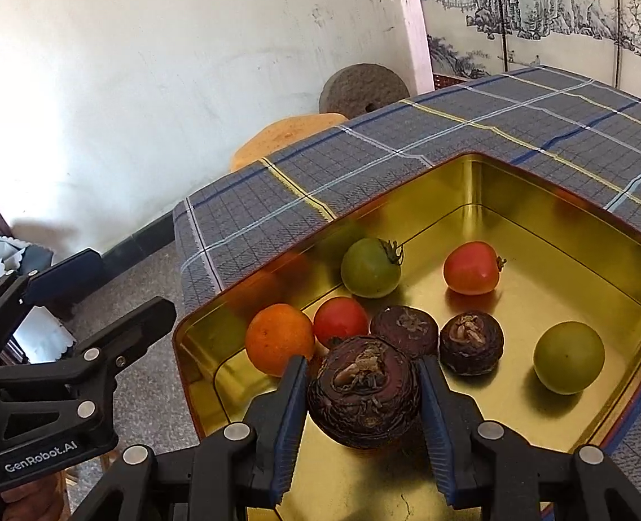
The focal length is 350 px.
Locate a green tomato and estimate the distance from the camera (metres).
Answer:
(371, 267), 0.197 metres

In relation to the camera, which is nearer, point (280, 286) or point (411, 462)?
point (411, 462)

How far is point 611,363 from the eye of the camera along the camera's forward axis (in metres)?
0.133

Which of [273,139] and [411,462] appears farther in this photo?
[273,139]

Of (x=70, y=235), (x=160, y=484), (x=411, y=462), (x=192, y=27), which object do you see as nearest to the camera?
(x=160, y=484)

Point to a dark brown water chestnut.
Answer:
(363, 391)

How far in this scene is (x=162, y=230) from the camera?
159.9 centimetres

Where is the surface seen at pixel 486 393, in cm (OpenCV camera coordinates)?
(8.3, 6.7, 15.2)

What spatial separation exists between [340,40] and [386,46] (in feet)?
0.811

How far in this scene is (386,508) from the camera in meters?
0.126

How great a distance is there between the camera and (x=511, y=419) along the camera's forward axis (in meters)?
0.137

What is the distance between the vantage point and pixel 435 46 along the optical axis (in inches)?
54.42

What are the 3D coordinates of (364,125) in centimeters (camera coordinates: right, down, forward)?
(5.3, -17.5, 42.5)

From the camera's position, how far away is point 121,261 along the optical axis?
1.583 m

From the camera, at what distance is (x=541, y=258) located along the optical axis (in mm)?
197

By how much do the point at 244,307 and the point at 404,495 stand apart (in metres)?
0.133

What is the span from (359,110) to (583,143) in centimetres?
135.9

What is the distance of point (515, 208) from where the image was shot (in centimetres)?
21.3

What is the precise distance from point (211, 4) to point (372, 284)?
1.493m

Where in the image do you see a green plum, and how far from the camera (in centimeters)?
(568,357), 12.0 centimeters
